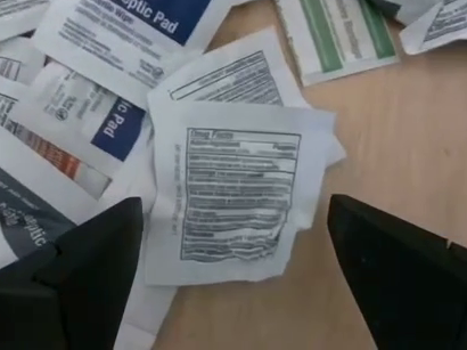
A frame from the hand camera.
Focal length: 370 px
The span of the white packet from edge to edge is 5.1 cm.
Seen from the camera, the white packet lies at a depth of 11.4 cm.
